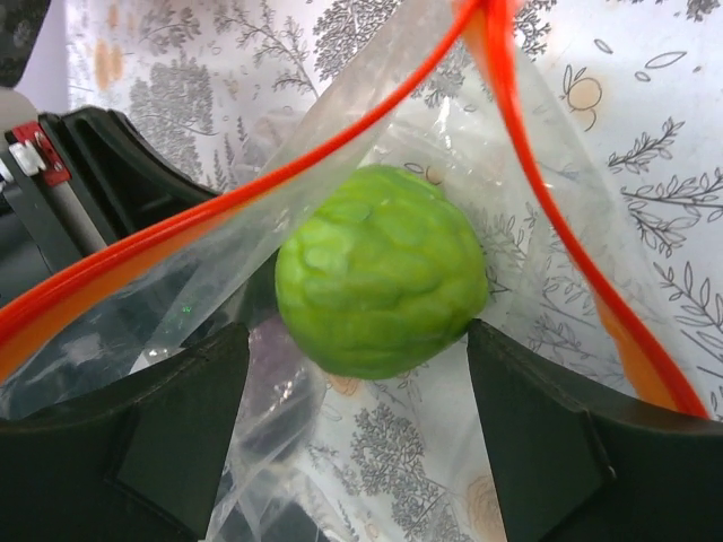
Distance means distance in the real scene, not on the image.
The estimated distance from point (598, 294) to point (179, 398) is 0.129 m.
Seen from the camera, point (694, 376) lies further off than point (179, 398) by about 0.036 m.
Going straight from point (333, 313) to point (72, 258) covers 0.088 m.
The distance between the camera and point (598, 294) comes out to 0.145 m.
